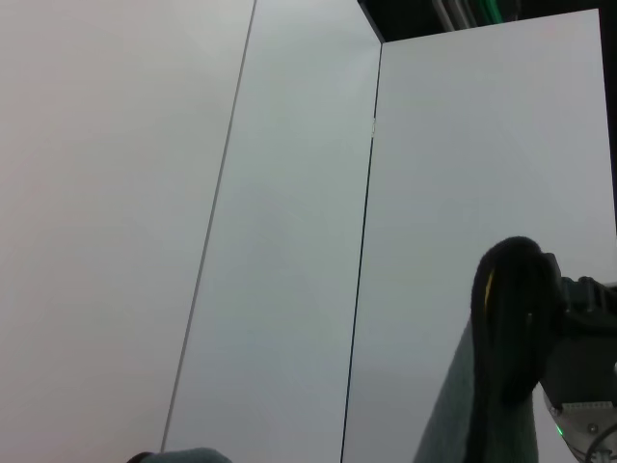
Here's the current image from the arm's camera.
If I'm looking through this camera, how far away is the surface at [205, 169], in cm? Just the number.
66.6

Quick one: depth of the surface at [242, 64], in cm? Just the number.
73.7

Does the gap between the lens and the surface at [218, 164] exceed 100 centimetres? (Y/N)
N.

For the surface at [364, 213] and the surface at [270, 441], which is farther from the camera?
surface at [364, 213]

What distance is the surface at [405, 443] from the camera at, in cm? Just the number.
90.0

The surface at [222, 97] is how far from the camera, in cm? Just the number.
69.7

